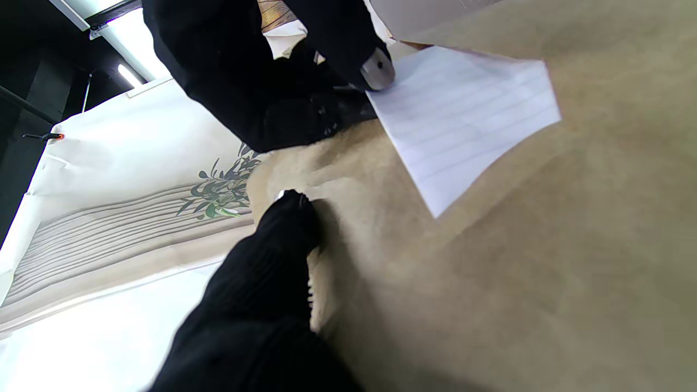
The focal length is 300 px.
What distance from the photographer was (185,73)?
12.3cm

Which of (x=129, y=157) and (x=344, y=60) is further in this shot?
(x=129, y=157)

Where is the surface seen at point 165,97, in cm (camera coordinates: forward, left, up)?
(103.3, 59.8, 36.4)

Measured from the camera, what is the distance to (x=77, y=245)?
691mm

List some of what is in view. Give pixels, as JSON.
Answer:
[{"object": "envelope", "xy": [489, 262]}]

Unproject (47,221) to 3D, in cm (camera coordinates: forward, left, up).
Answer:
(75.6, 74.9, -5.1)

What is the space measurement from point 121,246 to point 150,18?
71.2 centimetres

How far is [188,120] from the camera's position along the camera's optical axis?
3.150 feet

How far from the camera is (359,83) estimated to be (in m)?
0.121

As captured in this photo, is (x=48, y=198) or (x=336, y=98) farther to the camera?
(x=48, y=198)

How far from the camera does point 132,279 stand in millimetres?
608

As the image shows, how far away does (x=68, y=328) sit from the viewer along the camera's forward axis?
22.22 inches

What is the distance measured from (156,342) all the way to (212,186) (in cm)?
39.6

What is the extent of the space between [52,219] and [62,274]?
0.206 metres

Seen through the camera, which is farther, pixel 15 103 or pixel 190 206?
pixel 15 103

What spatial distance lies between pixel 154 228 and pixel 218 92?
2.257 ft

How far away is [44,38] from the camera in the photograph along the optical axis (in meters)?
2.790

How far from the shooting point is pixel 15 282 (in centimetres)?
65.7
